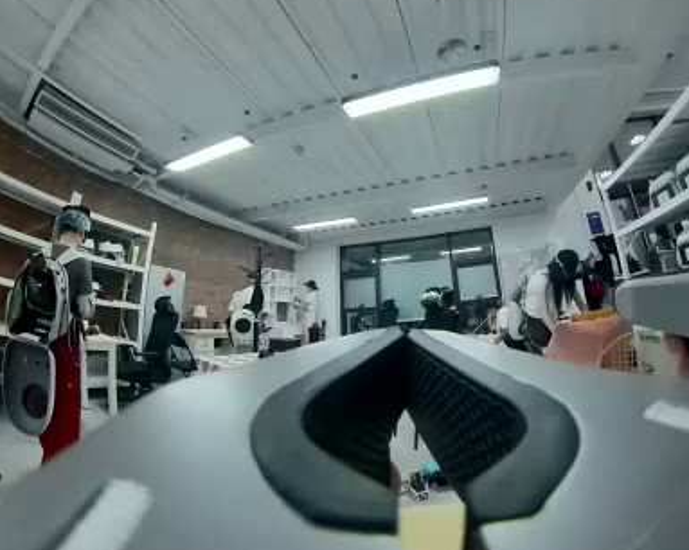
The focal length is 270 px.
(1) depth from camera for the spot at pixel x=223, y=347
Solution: 442.5 centimeters
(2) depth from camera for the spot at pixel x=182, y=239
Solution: 411.7 centimeters
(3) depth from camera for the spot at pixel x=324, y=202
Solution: 440.5 centimeters
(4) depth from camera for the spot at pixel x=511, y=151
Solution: 279.5 centimeters
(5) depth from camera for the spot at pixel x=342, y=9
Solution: 119.7 centimeters
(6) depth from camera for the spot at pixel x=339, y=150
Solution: 295.9 centimeters
